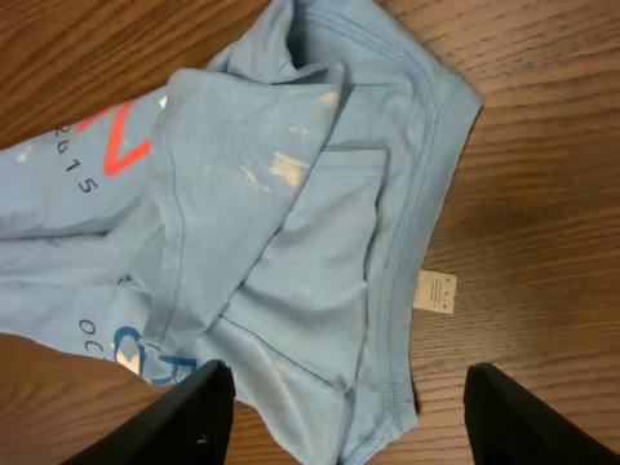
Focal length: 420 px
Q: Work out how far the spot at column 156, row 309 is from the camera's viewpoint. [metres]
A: The distance from the camera to the spot at column 156, row 309 is 0.303 m.
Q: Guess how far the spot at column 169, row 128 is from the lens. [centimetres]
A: The spot at column 169, row 128 has a depth from the camera of 26.2 cm.
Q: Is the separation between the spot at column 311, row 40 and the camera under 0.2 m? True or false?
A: False.
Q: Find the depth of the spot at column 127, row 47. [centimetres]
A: The range from the camera to the spot at column 127, row 47 is 28.9 cm.
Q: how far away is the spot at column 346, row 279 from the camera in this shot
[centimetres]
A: Measured from the camera, the spot at column 346, row 279 is 27.1 cm away.
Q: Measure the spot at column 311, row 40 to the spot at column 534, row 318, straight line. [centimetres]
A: The spot at column 534, row 318 lies at a distance from the spot at column 311, row 40 of about 20.8 cm.
